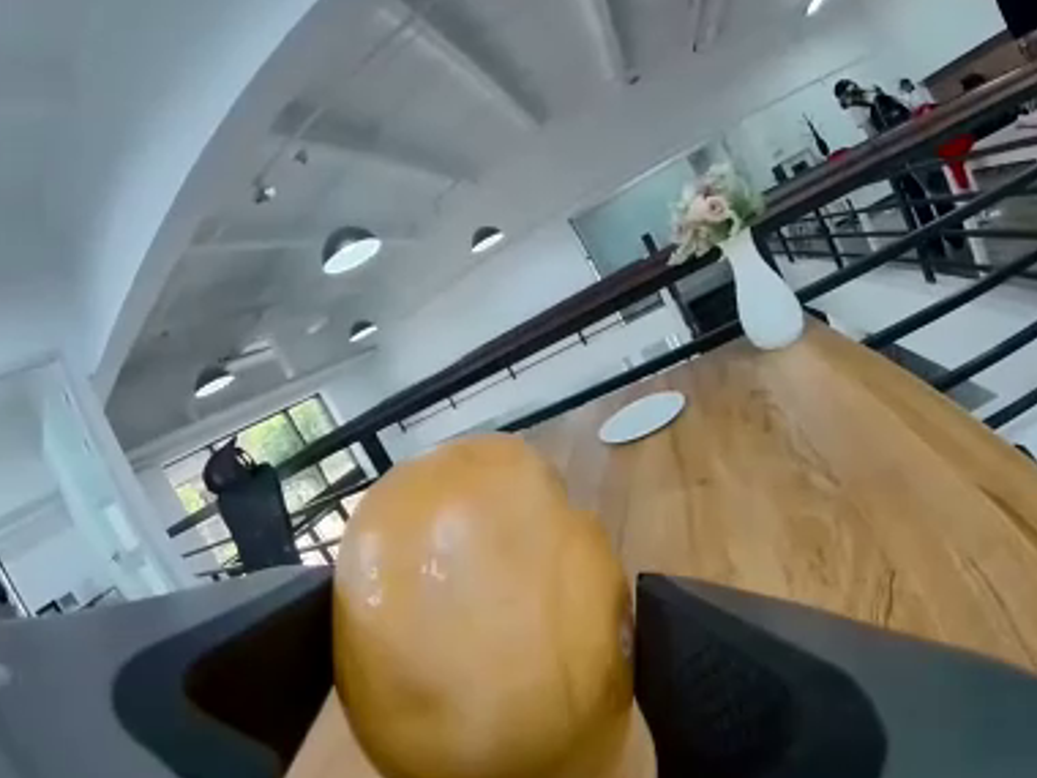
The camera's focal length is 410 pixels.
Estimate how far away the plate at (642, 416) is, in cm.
68.0
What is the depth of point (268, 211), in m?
4.443
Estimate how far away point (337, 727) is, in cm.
33.4
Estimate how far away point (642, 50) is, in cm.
443.7
